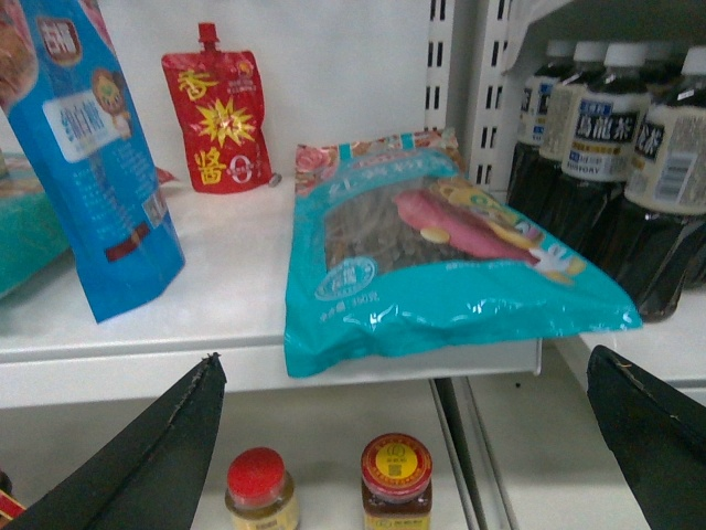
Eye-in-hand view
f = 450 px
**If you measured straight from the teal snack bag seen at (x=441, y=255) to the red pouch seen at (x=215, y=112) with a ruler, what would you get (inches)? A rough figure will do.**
about 13 in

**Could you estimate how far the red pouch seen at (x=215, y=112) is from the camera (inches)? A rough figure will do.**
about 19 in

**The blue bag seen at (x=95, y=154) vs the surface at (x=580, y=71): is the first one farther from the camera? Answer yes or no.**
no

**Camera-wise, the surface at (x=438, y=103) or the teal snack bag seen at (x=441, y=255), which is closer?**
the teal snack bag seen at (x=441, y=255)

